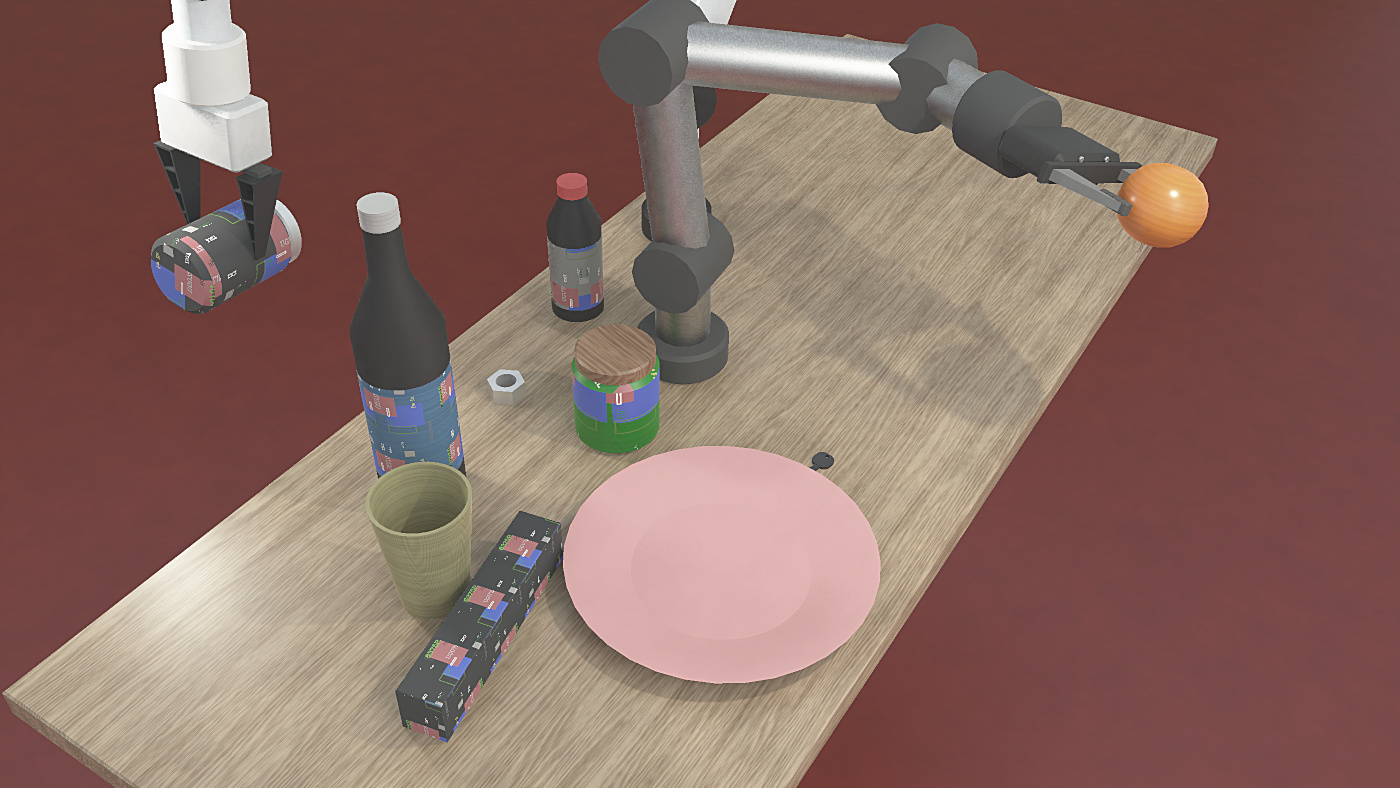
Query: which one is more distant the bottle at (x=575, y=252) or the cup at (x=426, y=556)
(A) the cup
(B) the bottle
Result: B
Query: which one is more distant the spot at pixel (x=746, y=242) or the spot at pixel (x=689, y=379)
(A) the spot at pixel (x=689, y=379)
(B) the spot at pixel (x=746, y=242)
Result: B
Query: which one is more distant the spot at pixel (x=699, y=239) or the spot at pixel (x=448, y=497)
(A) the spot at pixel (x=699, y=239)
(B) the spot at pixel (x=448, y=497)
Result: A
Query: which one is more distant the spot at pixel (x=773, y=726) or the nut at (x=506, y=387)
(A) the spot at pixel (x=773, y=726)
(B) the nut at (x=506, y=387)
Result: B
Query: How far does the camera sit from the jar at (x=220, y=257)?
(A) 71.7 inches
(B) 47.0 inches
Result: B
